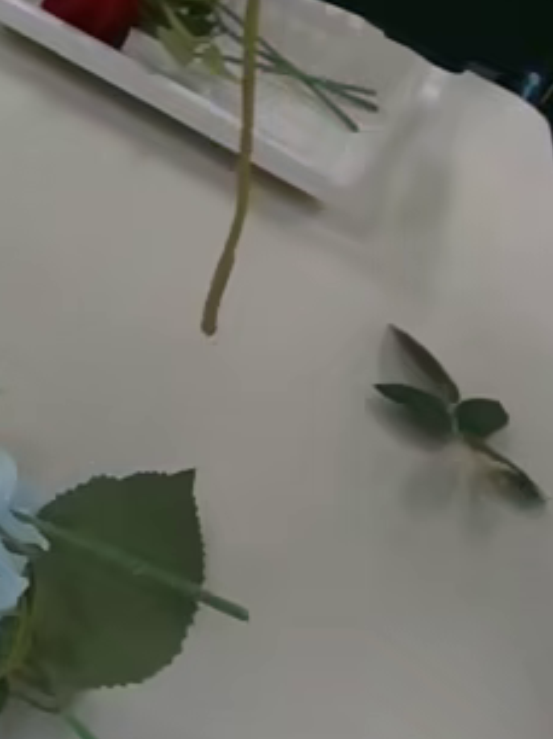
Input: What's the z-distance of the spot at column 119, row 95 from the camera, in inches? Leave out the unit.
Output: 28.7
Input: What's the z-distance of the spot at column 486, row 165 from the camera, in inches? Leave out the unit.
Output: 37.0
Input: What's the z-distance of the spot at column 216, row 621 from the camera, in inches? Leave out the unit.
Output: 17.6
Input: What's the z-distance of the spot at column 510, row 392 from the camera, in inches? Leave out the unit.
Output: 27.0
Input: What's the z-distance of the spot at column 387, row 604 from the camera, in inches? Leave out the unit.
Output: 19.8
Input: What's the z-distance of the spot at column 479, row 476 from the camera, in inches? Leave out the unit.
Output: 23.9
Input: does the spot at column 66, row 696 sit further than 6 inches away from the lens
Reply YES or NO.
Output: YES
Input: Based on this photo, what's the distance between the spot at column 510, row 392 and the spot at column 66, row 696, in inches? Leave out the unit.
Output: 16.0
